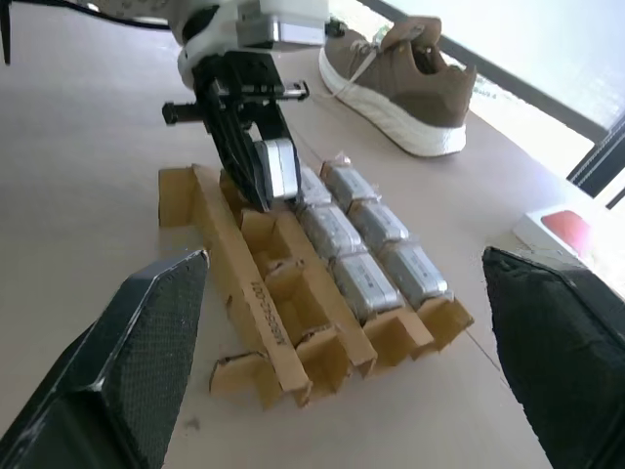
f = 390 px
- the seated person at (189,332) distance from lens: Seated person not found
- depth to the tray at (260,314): 212 mm
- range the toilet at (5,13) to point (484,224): No toilet in this image
